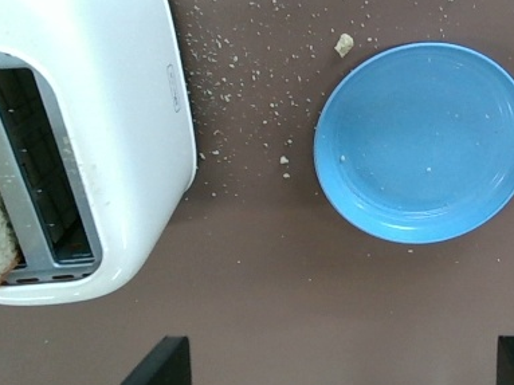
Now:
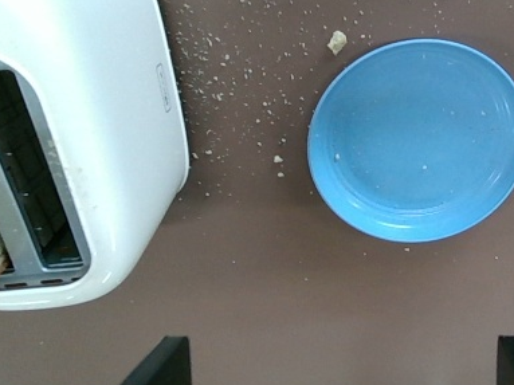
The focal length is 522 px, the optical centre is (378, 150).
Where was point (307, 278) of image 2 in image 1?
[311, 278]
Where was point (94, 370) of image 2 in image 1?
[98, 369]
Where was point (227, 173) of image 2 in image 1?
[233, 174]
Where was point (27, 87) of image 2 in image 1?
[44, 85]
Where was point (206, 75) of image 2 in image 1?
[214, 76]
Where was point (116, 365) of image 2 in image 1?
[119, 364]
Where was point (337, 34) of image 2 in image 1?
[344, 37]
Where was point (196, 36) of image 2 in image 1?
[205, 38]
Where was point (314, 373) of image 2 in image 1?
[317, 374]
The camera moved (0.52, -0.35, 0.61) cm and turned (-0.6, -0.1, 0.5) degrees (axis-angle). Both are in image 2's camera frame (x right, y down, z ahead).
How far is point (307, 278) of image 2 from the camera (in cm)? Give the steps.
Match in image 1: (311, 278)
Lens distortion: small
Without the rotation = (311, 278) rotated by (0.6, 0.1, -0.5) degrees = (313, 273)
Shift in x = 313 − 307 = 6 px, too small to triangulate
Estimated depth ≈ 54.1 cm
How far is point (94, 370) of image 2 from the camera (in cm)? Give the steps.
Match in image 1: (98, 369)
Lens distortion: small
Without the rotation = (98, 369) rotated by (0.6, 0.1, -0.5) degrees = (102, 365)
Shift in x = 102 − 94 = 8 px, too small to triangulate
Estimated depth ≈ 57.1 cm
